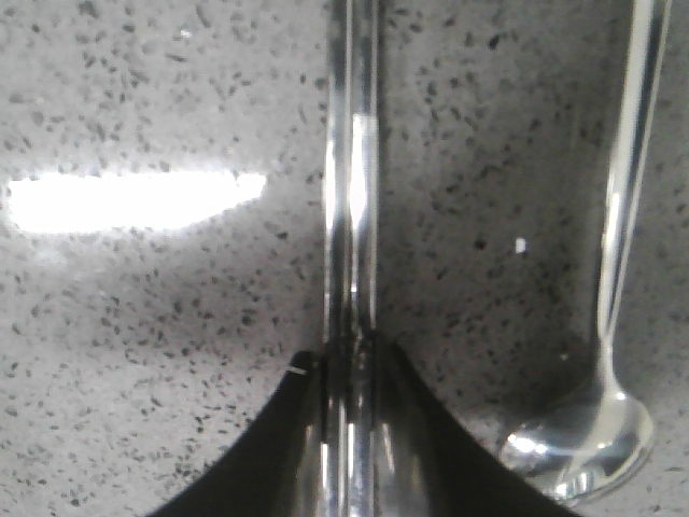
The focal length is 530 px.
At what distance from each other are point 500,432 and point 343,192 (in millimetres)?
74

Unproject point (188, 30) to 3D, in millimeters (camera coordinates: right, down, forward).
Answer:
(-29, -41, 102)

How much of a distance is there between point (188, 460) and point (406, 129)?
9.6cm

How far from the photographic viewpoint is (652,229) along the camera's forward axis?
0.118m

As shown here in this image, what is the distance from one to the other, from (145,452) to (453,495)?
94 millimetres

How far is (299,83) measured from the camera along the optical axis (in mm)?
105

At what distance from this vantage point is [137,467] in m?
0.133

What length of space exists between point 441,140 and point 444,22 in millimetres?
22

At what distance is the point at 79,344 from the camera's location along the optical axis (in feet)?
0.400

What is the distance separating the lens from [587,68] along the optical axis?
0.106 metres

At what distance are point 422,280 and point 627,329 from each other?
0.165 ft

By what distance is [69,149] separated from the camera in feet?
0.354

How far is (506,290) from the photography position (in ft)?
0.398

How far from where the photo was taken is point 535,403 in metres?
0.132

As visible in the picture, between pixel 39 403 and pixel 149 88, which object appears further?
pixel 39 403

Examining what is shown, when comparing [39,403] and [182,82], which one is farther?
[39,403]

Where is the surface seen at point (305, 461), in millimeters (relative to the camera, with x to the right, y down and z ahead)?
(-5, 30, 73)

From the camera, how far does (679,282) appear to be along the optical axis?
122mm

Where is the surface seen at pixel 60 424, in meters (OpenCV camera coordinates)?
(-0.067, 0.043, 0.129)
